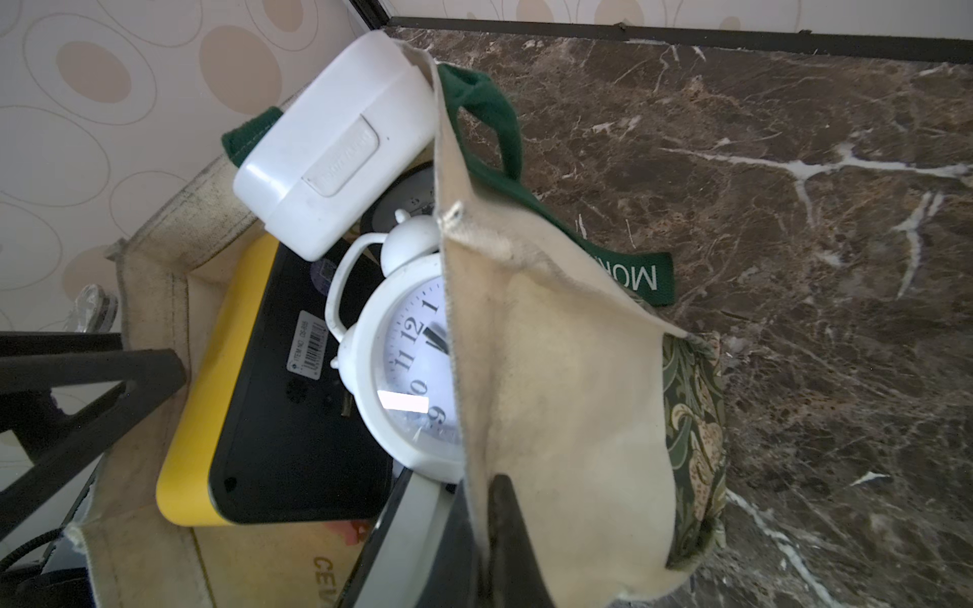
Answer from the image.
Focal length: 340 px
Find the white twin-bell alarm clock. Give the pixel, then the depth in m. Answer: [410, 380], 0.14m
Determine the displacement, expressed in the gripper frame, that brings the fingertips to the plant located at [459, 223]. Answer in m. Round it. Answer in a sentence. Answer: There isn't a plant in this view.
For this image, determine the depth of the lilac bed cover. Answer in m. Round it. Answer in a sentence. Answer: I can't tell, because I don't see any lilac bed cover.
